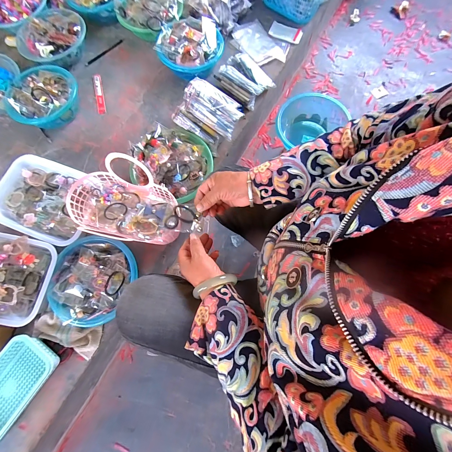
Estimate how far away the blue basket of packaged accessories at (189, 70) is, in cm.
82.5
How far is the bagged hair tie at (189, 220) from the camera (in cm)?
45.0
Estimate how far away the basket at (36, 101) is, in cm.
77.3
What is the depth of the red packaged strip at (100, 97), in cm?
83.9
